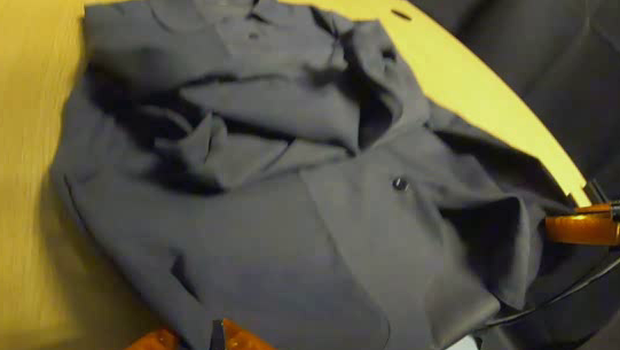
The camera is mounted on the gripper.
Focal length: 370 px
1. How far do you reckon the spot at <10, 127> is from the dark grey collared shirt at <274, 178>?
Roughly 222 millimetres.
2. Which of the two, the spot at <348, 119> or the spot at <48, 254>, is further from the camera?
The spot at <348, 119>.
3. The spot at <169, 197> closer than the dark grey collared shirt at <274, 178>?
Yes.
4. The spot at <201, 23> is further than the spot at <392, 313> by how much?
Roughly 188 millimetres.
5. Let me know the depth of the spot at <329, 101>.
Roughly 300 millimetres.
